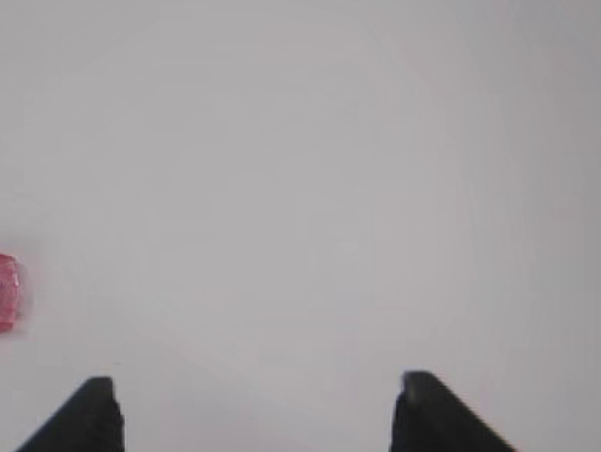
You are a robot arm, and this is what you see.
From where this photo was taken, how far away is pixel 199,279, in millimetres? Number only. Answer: 379
Tell me the distance from the camera to pixel 258,53. Use millimetres. Number only. Answer: 421
What's the spatial distance between pixel 171,256 and pixel 201,386, in millimetres? Number only. Answer: 67
How far is pixel 201,386 from me, looking through this camera, in millimetres? Number only. Answer: 364
Can you tell if pixel 120,212 is more than 800 millimetres away from the camera? (Y/N) Answer: N.
Let me know the depth of pixel 171,256. Use millimetres. Number only. Answer: 381
How far away does pixel 344,279 sit from the point where this was shot, in millimetres? Number only. Answer: 389
From the camera, how far is pixel 23,344, in millimetres? Number only. Answer: 359
